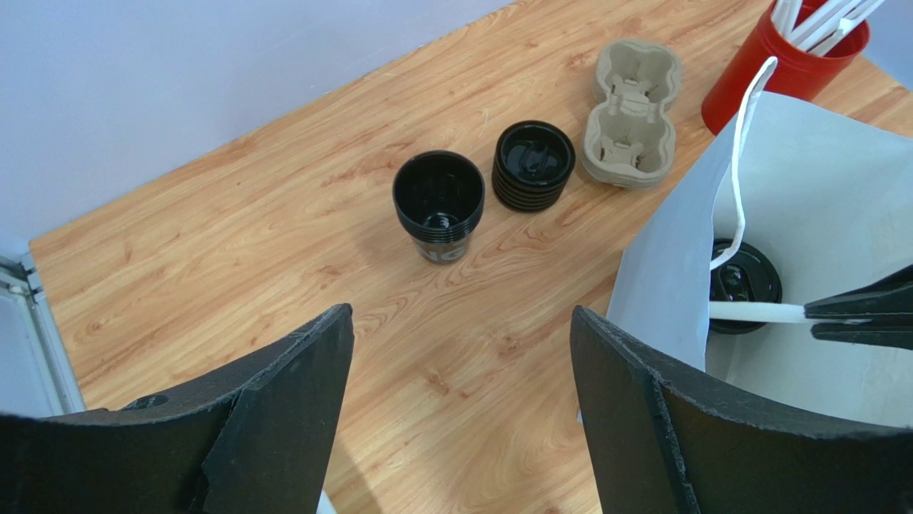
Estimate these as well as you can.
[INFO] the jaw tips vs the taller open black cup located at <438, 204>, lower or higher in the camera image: lower
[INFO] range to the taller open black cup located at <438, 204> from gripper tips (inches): 15.1
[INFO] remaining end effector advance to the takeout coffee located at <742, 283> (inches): 6.8
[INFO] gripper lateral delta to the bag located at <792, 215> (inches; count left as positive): -10.9
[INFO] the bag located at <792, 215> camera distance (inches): 15.2
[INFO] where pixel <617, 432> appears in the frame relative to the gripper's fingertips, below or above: below
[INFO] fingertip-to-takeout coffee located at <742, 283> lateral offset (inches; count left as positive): -10.0
